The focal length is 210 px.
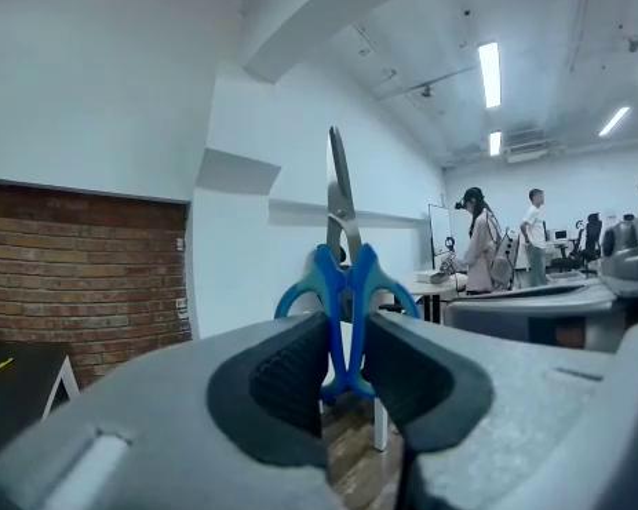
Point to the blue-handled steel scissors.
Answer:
(345, 303)

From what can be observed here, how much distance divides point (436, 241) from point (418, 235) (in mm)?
363

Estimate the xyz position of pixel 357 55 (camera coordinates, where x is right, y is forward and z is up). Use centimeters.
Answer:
(34.3, 151.6, 202.7)

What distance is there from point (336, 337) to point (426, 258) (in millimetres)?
4066

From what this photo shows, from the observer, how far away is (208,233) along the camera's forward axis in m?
0.957

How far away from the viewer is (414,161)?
305.6cm

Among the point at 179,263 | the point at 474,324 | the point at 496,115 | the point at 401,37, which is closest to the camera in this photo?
the point at 474,324

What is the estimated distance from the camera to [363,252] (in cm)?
10.8

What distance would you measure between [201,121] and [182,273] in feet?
2.635

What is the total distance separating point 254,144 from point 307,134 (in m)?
0.649

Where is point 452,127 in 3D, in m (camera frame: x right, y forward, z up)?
(2.538, 2.990, 2.375)

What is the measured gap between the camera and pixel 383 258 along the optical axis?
2.461 meters

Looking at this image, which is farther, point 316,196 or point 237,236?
point 316,196

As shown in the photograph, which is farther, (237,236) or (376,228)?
(376,228)

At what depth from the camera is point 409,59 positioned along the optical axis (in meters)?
1.574

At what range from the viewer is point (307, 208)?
162.0cm

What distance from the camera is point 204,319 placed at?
0.954 meters

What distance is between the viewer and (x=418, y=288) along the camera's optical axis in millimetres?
1668
